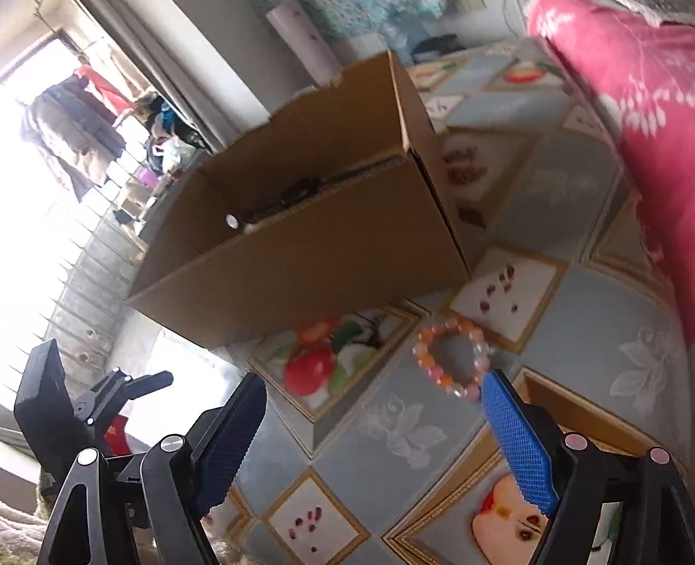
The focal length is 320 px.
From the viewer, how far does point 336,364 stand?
0.240 meters

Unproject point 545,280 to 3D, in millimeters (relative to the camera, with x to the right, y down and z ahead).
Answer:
(125, -2, 177)

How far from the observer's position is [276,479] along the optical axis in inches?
8.25

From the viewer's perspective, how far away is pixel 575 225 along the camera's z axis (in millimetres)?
181

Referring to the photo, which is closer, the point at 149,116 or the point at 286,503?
the point at 286,503

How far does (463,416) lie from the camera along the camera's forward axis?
168 mm

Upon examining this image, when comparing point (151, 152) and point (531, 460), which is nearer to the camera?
point (531, 460)

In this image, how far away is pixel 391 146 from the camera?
0.358 metres

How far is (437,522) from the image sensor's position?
0.140 meters

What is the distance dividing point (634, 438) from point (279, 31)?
221.7 cm

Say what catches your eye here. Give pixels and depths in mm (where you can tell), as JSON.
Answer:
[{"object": "bead bracelet", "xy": [452, 359]}, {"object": "slippery tablecloth", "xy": [409, 438], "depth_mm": 179}, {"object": "cardboard box", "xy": [309, 243], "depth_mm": 185}]

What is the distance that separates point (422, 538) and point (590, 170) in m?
0.288

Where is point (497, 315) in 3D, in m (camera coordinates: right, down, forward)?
(0.095, 0.021, 0.188)

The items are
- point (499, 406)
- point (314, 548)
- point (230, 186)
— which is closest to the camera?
point (499, 406)

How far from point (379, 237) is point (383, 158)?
21.6 centimetres

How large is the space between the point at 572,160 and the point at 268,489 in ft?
1.187

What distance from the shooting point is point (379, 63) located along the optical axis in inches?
10.82

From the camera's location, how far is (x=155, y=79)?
1351 millimetres
